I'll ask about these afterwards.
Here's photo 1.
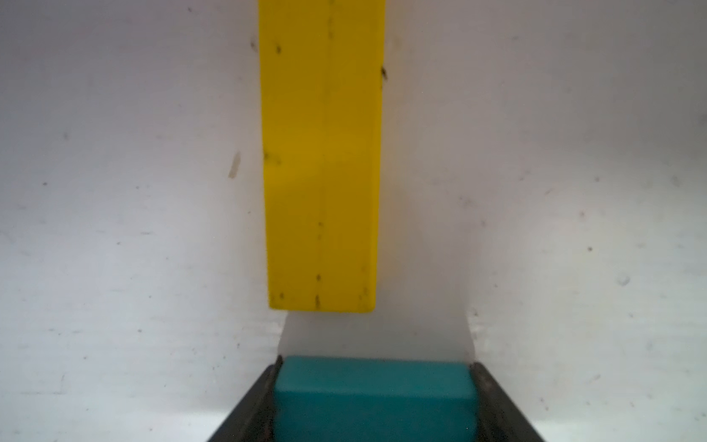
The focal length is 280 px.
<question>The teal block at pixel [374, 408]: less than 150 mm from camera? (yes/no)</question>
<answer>yes</answer>
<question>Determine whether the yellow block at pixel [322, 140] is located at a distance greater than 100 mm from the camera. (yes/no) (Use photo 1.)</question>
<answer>no</answer>
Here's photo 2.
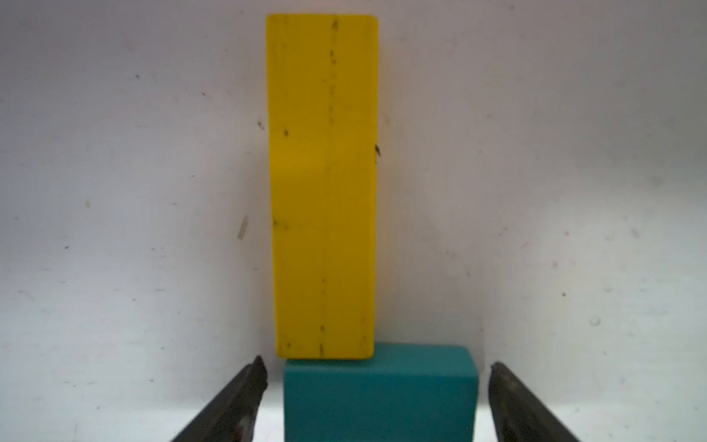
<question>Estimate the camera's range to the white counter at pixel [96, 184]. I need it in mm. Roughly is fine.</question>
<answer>approximately 94 mm</answer>
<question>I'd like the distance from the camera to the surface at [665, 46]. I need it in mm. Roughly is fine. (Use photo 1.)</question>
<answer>approximately 70 mm</answer>
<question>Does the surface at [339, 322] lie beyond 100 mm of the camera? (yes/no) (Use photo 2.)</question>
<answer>no</answer>
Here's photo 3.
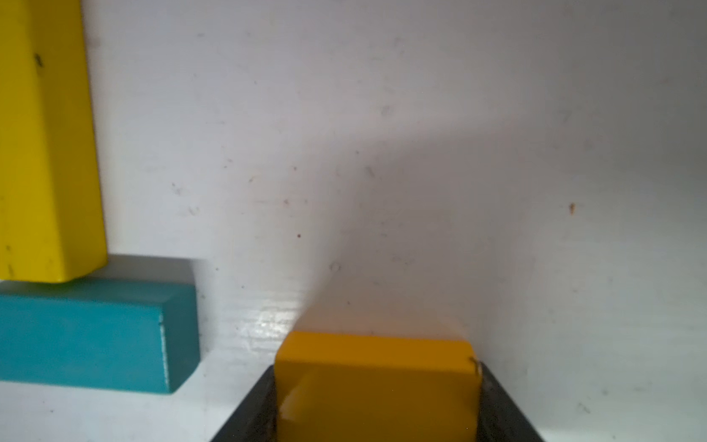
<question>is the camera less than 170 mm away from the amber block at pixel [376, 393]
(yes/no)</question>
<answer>yes</answer>
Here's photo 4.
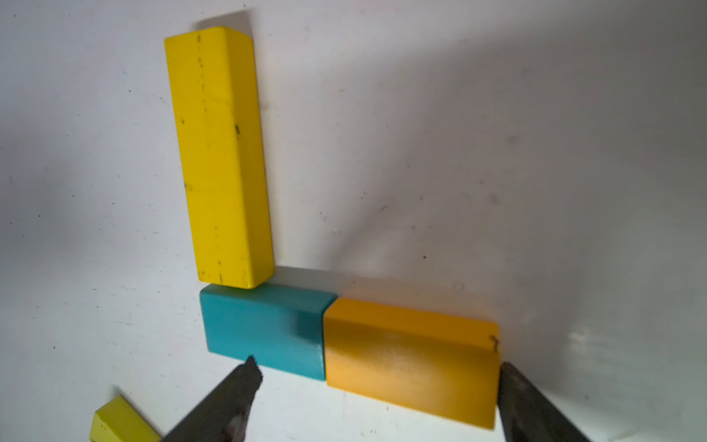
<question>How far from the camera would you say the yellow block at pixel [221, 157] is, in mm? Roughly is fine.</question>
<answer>approximately 107 mm</answer>
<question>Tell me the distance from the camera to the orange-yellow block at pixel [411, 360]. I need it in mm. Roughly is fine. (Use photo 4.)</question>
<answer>approximately 96 mm</answer>
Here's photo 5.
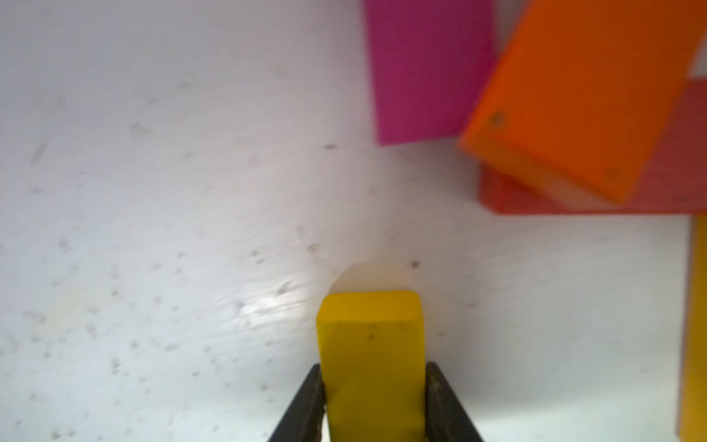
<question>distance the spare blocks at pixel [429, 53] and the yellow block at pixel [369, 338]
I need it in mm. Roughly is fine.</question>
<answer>approximately 72 mm</answer>
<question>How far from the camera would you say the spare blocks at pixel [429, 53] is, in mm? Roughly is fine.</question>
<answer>approximately 71 mm</answer>
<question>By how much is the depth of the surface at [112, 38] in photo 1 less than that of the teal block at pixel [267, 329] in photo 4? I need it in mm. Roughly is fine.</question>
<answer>37 mm</answer>
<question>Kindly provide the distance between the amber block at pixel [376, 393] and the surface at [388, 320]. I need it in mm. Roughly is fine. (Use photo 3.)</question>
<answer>approximately 21 mm</answer>
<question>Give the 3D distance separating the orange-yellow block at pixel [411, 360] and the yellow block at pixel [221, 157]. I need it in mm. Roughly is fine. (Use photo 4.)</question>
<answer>approximately 95 mm</answer>
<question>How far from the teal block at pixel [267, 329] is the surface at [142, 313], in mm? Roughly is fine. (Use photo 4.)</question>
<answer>approximately 98 mm</answer>
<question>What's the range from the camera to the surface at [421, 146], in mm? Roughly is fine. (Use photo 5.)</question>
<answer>approximately 79 mm</answer>
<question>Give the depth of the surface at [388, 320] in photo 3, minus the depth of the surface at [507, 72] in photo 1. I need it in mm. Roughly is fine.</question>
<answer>20 mm</answer>
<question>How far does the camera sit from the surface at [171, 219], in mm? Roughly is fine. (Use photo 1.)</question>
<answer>approximately 89 mm</answer>
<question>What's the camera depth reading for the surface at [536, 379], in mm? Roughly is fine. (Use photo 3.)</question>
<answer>approximately 92 mm</answer>
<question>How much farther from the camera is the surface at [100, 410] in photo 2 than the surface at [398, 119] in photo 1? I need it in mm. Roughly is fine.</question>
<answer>29 mm</answer>
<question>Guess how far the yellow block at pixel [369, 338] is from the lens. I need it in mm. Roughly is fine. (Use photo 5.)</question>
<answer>approximately 78 mm</answer>
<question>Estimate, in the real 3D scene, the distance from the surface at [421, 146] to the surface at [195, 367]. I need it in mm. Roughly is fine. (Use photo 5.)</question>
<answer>approximately 103 mm</answer>
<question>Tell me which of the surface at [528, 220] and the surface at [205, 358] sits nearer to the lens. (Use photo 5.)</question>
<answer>the surface at [528, 220]</answer>
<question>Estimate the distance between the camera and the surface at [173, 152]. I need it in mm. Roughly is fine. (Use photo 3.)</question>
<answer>approximately 88 mm</answer>
